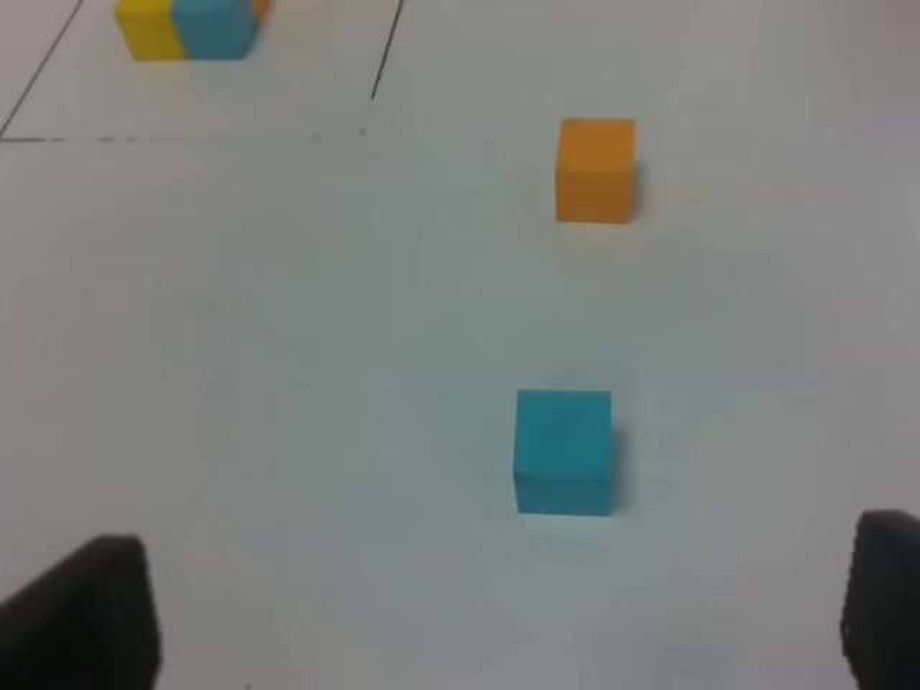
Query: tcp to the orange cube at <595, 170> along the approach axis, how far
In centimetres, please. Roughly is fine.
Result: Around 36 cm
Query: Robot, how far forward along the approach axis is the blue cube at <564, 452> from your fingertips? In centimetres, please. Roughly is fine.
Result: Around 21 cm
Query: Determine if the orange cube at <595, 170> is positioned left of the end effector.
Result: No
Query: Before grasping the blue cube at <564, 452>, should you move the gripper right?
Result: Yes
